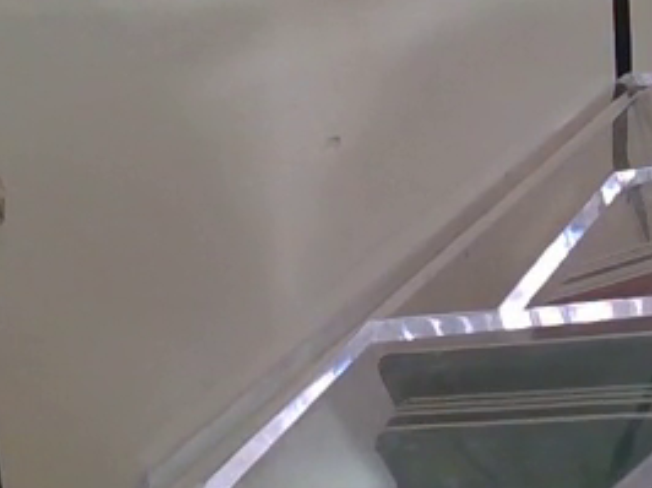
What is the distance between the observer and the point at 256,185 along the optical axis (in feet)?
0.347

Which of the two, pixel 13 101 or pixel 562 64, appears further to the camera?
pixel 562 64

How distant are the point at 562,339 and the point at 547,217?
0.100ft

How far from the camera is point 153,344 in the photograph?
0.326 ft

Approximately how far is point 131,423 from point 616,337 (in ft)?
0.160

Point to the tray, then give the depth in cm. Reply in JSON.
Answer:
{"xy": [545, 334], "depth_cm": 9.9}

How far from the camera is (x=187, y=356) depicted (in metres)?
0.102

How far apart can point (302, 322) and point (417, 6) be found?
4.1cm

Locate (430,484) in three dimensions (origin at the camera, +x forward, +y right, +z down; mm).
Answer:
(87, 9, 22)

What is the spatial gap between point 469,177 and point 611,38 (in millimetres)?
35

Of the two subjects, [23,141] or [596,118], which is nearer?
[23,141]

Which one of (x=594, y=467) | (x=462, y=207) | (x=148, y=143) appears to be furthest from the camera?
(x=462, y=207)

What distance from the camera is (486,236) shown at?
0.409 ft

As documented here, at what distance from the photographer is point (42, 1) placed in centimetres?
9.1

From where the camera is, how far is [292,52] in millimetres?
108

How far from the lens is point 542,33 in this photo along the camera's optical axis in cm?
13.2

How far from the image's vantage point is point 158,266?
99 millimetres

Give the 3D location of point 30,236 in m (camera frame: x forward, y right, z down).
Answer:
(0.091, -0.028, -0.001)
